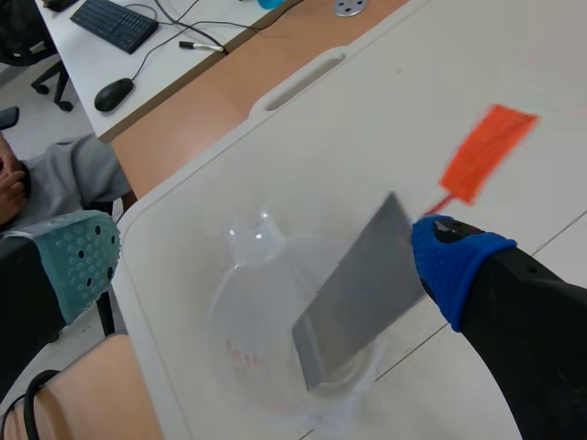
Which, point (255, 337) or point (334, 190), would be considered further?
point (334, 190)

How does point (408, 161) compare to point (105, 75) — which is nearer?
point (408, 161)

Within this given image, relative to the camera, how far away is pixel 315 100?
1.191 ft

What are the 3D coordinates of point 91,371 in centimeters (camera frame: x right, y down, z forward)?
(-31.8, 23.6, 54.3)

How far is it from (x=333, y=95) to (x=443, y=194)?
153 millimetres

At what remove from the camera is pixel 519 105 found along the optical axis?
0.963ft

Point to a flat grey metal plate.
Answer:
(358,293)

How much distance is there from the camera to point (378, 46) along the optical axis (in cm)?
37.2

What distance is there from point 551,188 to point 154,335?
12.95 inches

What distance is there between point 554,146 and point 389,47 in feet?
0.609

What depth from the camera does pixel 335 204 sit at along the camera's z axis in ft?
0.999

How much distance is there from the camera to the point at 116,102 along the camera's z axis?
0.838 metres

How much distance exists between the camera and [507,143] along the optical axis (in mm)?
282

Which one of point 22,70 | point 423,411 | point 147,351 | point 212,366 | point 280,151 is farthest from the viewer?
point 22,70

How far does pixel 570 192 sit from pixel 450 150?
0.291ft

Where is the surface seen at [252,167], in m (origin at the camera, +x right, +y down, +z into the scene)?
(-0.045, -0.049, 0.348)

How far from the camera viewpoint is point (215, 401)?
260 mm

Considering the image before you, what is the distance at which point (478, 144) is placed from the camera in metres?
0.290
